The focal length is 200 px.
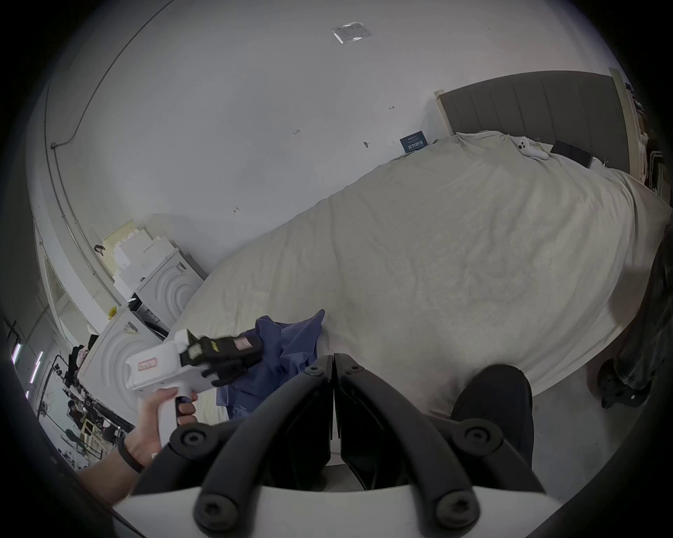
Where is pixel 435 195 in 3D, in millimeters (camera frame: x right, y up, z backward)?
(287, 214, -508)

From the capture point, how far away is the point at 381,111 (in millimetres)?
978

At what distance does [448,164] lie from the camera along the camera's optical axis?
624mm

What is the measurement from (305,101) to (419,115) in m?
0.738

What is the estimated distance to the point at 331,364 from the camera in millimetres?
93

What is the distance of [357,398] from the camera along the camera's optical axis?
7.0 cm

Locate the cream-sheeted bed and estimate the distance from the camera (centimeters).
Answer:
[456,261], 31.1 centimeters

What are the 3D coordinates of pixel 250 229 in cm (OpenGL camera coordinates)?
(-62.8, 29.1, -135.2)

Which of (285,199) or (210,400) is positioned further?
(285,199)

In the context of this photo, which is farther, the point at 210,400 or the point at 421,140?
the point at 421,140

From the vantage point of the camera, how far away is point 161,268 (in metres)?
1.046

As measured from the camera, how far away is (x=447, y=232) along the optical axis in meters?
0.376

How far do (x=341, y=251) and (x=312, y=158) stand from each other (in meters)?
0.898

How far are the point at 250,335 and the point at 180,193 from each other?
1.523m

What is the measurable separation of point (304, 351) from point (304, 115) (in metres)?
1.285

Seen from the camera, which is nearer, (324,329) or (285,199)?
(324,329)

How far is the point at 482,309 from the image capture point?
0.225 m

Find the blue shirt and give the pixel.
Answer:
[283, 357]

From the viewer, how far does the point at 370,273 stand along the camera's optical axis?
1.345 feet
